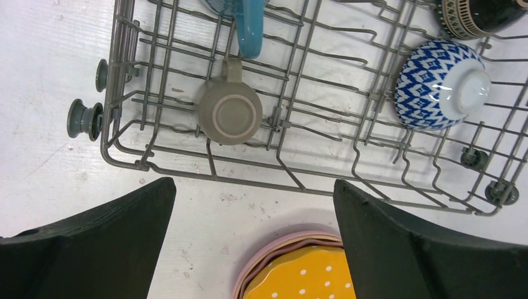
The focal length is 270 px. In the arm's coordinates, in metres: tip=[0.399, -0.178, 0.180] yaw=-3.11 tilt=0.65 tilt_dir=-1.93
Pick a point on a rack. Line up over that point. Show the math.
Rack: at (449, 169)
Going straight down, the gripper lands at: (226, 138)
Offset right in the image ≈ 0.357 m
Offset up in the image ≈ -0.086 m
Image right, in the arm's axes = (cos(yaw), sin(yaw)) = (cos(-3.11), sin(-3.11)) = (-1.000, -0.032)
Image up, in the arm's axes = (-sin(yaw), cos(yaw)) = (0.032, -1.000)
Move = offset right × image right + offset up × image up = 0.357 × (-1.000, -0.032) + (-0.086) × (0.032, -1.000) = (-0.360, 0.075) m
New position = tip + move = (0.399, -0.178) + (-0.360, 0.075) = (0.039, -0.103) m
Distance to move = √((-0.360)² + 0.075²) = 0.368 m
Lined up before the move (within 0.02 m)? 0.368 ≥ 0.02, so no
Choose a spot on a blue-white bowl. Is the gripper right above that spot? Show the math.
Blue-white bowl: at (444, 82)
Going straight down, the gripper lands at: (226, 138)
Offset right in the image ≈ 0.244 m
Offset up in the image ≈ 0.049 m
Image right, in the arm's axes = (cos(yaw), sin(yaw)) = (cos(-3.11), sin(-3.11)) = (-1.000, -0.032)
Image up, in the arm's axes = (-sin(yaw), cos(yaw)) = (0.032, -1.000)
Move = offset right × image right + offset up × image up = 0.244 × (-1.000, -0.032) + 0.049 × (0.032, -1.000) = (-0.242, -0.057) m
New position = tip + move = (0.399, -0.178) + (-0.242, -0.057) = (0.157, -0.235) m
Distance to move = √((-0.242)² + (-0.057)²) = 0.249 m
Lined up (within 0.02 m)? 0.249 ≥ 0.02, so no
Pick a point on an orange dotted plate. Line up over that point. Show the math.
Orange dotted plate: at (307, 274)
Going straight down, the gripper lands at: (226, 138)
Offset right in the image ≈ 0.101 m
Offset up in the image ≈ -0.190 m
Image right, in the arm's axes = (cos(yaw), sin(yaw)) = (cos(-3.11), sin(-3.11)) = (-1.000, -0.032)
Image up, in the arm's axes = (-sin(yaw), cos(yaw)) = (0.032, -1.000)
Move = offset right × image right + offset up × image up = 0.101 × (-1.000, -0.032) + (-0.190) × (0.032, -1.000) = (-0.107, 0.187) m
New position = tip + move = (0.399, -0.178) + (-0.107, 0.187) = (0.292, 0.009) m
Distance to move = √((-0.107)² + 0.187²) = 0.215 m
Lined up before the move (within 0.02 m)? 0.215 ≥ 0.02, so no
